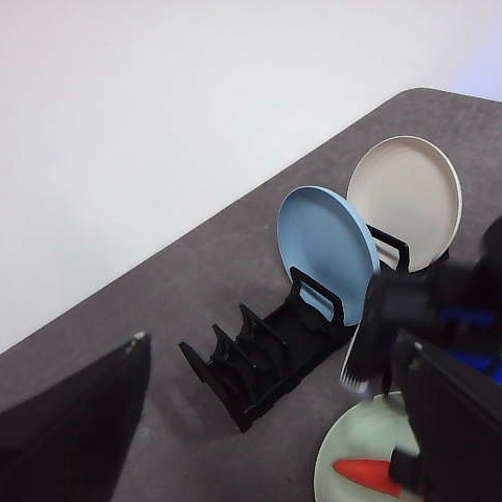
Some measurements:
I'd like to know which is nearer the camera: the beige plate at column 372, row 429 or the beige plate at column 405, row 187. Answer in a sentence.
Weighing the beige plate at column 372, row 429 against the beige plate at column 405, row 187 for camera distance, the nearer is the beige plate at column 372, row 429.
